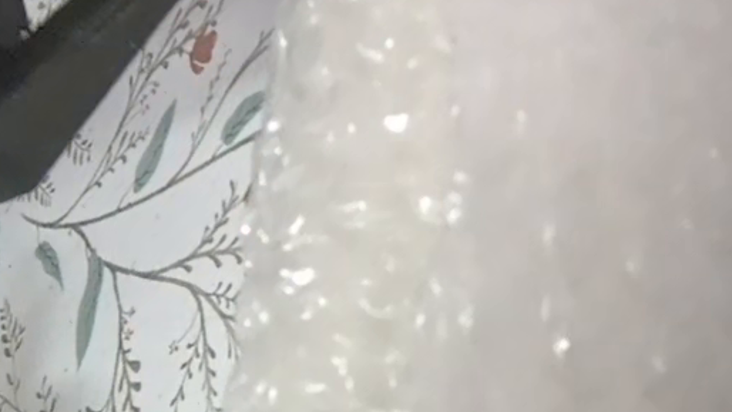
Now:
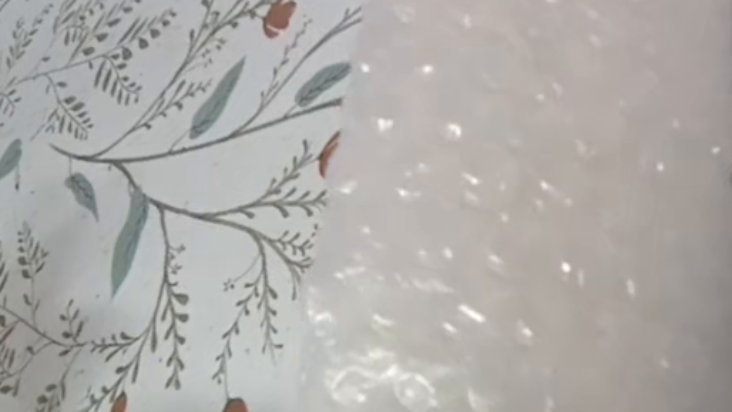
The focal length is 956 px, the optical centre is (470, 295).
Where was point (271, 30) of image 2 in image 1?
[197, 65]
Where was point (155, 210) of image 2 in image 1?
[109, 273]
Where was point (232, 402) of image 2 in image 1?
out of view
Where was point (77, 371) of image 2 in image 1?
out of view
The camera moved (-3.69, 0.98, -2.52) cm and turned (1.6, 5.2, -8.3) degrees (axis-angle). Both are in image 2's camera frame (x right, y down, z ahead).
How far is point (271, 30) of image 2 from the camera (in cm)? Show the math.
Match in image 1: (197, 65)
Lens distortion: small, but non-square pixels can throw off triangulation
Depth ≈ 32.4 cm
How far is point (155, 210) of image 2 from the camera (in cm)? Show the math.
Match in image 1: (109, 273)
Lens distortion: small
With the camera's turn undone = (109, 273) rotated by (-1.6, -5.2, 8.3) degrees = (12, 239)
Parallax in x = 12 − 155 = -143 px
Pixels from centre = 12 − 470 = -458 px
Depth = (focal length × move right − pixels from centre × move ahead) ÷ parallax = (956 × (-3.69) − (-458) × (-2.52)) ÷ (-143) = (-3527.64 − 1154.16) ÷ (-143) = -4681.8 ÷ (-143) = 32.7 cm
